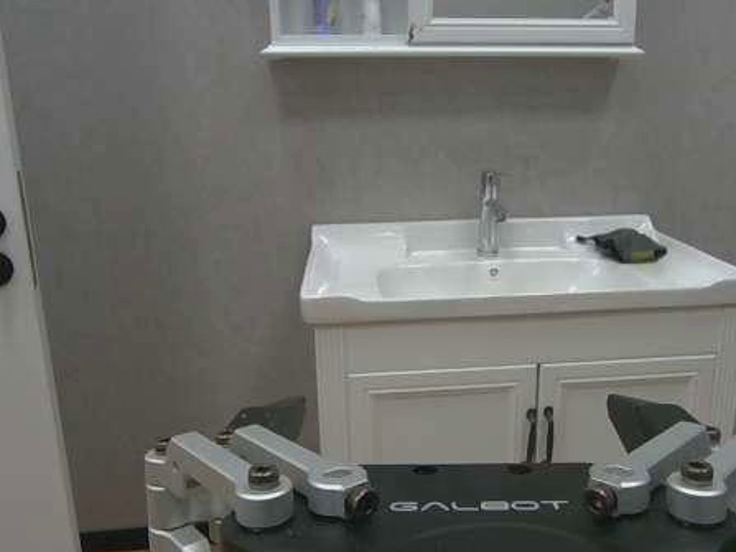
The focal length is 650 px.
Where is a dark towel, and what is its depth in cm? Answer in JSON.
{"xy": [623, 244], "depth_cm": 141.0}
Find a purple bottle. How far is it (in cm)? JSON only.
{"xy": [323, 4], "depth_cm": 131.6}
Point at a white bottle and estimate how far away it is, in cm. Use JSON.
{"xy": [369, 0], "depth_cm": 132.4}
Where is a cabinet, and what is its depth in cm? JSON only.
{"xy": [344, 46], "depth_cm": 129.7}
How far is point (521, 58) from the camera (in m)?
1.454
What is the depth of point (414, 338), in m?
1.089
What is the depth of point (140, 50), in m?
1.358
